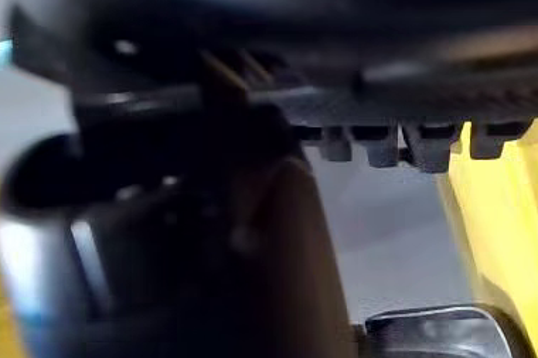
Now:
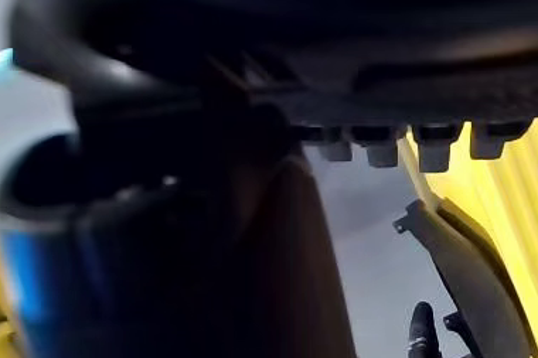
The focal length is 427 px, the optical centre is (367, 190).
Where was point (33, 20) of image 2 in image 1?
on the gripper
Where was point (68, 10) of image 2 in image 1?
on the gripper
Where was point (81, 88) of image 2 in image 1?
on the gripper
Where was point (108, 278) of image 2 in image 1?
on the gripper
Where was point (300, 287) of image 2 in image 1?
on the gripper
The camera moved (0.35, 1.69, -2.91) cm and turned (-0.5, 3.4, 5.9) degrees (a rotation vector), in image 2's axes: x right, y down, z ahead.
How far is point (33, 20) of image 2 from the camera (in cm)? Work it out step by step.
In image 1: it moves with the camera, so can't triangulate
Estimated depth ≈ 5.6 cm
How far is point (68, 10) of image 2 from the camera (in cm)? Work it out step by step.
In image 1: it moves with the camera, so can't triangulate
Estimated depth ≈ 5.4 cm
